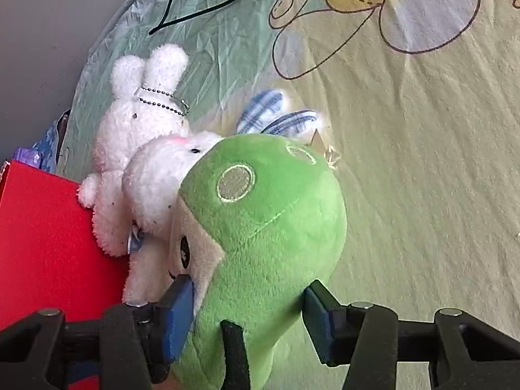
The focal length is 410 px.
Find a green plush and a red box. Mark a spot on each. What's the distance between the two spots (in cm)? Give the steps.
Green plush: at (272, 248), depth ≈ 12.0 cm
Red box: at (43, 248), depth ≈ 27.5 cm
Offset across the image ≈ 16.3 cm
Depth offset = 27.5 - 12.0 = 15.5 cm
Total distance = √(offset across the image² + depth offset²) = √(16.3² + 15.5²) = 22.5 cm
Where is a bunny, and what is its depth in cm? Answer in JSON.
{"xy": [141, 95], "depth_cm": 28.1}
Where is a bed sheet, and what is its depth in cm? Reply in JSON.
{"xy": [468, 188], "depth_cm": 15.2}
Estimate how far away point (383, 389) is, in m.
0.061
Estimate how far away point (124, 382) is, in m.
0.062
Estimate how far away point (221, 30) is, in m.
0.350
